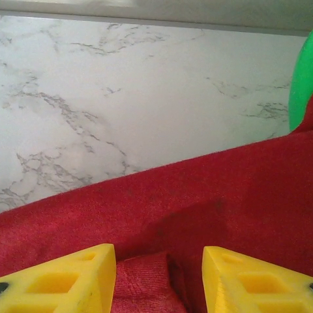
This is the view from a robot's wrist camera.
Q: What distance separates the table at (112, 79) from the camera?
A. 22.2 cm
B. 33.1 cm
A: A
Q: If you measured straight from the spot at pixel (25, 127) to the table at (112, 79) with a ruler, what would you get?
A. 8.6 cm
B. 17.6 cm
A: A
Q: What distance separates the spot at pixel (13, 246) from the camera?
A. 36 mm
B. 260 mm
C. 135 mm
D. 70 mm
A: C
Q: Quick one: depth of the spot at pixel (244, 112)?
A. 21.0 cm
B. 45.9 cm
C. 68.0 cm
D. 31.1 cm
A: A
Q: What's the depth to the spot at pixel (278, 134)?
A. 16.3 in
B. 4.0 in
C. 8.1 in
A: C
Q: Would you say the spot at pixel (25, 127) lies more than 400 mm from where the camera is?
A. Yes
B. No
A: B
